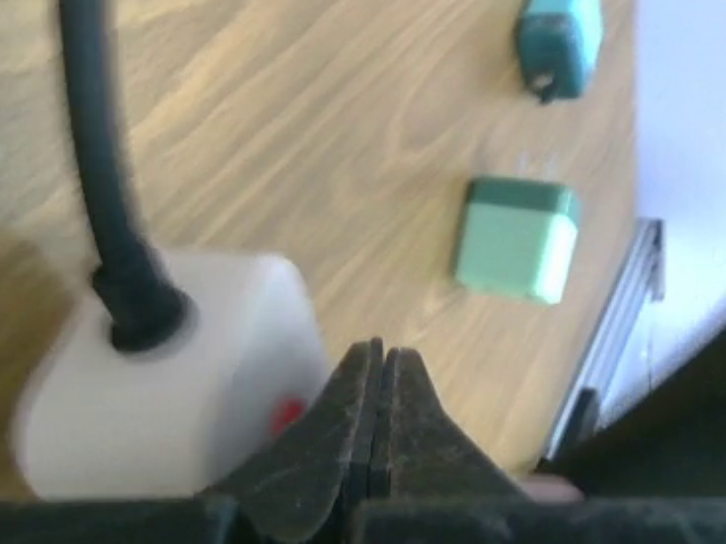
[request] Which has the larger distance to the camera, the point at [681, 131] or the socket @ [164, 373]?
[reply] point at [681, 131]
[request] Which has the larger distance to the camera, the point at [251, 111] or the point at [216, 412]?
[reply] point at [251, 111]
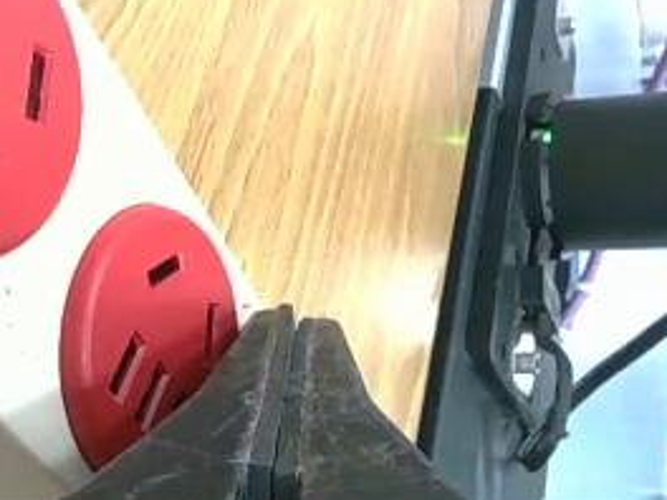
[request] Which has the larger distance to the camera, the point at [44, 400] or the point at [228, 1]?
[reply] point at [228, 1]
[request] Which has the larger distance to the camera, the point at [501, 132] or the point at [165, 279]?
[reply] point at [501, 132]
